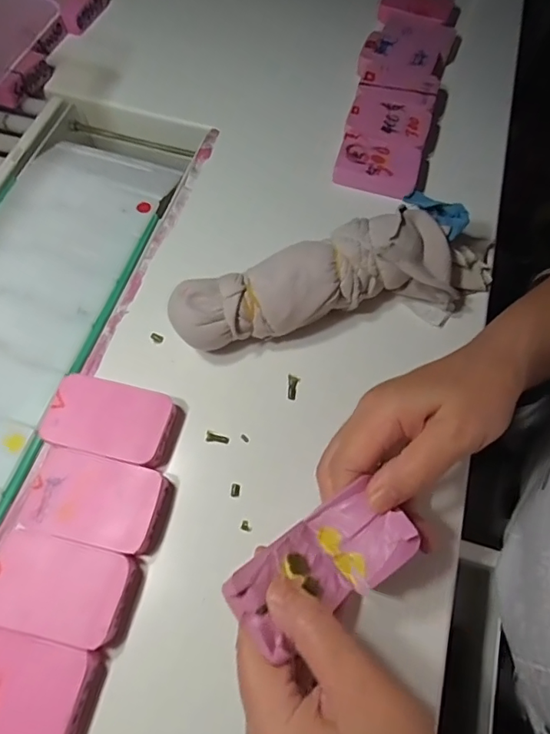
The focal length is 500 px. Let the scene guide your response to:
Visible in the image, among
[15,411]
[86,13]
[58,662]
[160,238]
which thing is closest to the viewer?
[58,662]

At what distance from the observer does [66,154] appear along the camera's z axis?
1.370 feet

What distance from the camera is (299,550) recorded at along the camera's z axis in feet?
0.95

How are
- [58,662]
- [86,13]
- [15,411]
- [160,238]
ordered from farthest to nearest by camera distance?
[86,13]
[160,238]
[15,411]
[58,662]

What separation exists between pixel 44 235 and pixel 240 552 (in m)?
0.26

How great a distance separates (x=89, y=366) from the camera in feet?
1.15

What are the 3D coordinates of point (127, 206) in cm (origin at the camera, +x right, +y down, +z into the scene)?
(-11.4, -12.6, 39.1)

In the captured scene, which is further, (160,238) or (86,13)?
(86,13)

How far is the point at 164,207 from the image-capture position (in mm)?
400

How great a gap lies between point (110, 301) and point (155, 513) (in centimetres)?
15.2

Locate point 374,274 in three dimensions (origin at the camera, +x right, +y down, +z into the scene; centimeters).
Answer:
(6.8, -6.4, 33.3)

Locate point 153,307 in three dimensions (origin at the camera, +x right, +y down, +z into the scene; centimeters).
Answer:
(-8.8, -4.5, 37.1)

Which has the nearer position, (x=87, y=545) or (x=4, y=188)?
(x=87, y=545)

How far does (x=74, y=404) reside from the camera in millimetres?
321

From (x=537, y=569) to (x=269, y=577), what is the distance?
15.2 cm

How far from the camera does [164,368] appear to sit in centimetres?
35.2

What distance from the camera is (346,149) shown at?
40.2 centimetres

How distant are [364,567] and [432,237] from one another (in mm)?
219

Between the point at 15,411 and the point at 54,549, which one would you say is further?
the point at 15,411

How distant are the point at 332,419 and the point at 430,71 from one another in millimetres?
343

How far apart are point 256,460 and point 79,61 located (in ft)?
1.34

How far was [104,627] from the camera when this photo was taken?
28.3 centimetres

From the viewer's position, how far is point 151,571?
1.007 ft
